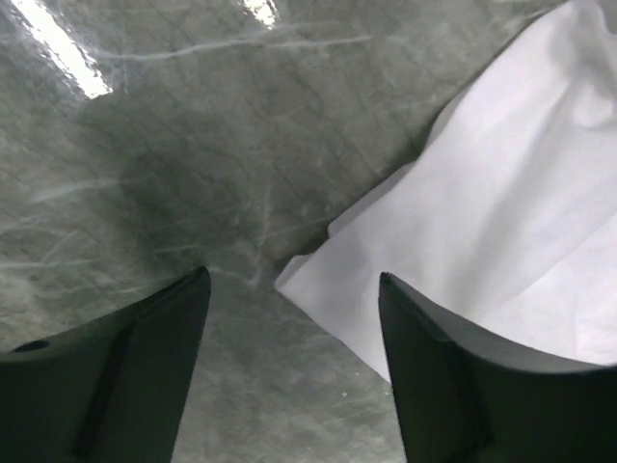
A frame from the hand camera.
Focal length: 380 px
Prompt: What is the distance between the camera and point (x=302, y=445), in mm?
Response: 218 mm

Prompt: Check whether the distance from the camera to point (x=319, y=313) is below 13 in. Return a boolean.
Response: True

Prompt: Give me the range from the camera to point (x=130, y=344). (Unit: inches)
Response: 3.3 in

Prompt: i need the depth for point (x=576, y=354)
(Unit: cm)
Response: 25.2 cm

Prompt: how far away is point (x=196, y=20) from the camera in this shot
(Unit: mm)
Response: 112 mm

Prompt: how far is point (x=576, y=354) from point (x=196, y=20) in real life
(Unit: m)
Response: 0.295 m

